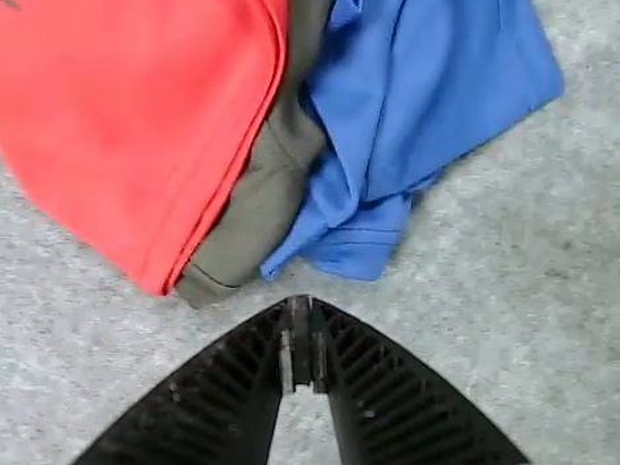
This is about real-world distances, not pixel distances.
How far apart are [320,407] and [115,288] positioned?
0.108 metres

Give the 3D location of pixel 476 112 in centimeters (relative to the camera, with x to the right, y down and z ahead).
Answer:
(7.0, -5.0, 24.8)

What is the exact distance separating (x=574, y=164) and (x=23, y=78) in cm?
22.6

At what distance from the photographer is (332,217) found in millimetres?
232

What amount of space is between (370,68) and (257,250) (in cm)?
8.1

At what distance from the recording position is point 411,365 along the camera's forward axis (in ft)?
0.352

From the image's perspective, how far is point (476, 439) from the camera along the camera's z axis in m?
0.088

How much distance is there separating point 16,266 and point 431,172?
190 millimetres

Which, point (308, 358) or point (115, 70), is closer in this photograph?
point (308, 358)

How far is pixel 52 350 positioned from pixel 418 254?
0.567 ft

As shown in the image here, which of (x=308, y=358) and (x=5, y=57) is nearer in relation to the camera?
(x=308, y=358)

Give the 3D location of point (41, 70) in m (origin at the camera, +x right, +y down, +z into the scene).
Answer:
(-0.097, -0.059, 0.221)

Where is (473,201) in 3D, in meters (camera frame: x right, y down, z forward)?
(0.073, -0.014, 0.265)

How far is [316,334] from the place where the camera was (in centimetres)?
12.2

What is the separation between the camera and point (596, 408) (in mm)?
277

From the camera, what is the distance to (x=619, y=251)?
10.47 inches

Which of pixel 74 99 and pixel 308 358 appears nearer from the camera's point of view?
pixel 308 358

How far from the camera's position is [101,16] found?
0.213m

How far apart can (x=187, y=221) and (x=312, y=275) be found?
7.0 centimetres

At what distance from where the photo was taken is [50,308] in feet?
0.920

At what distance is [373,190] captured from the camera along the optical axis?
0.235 m
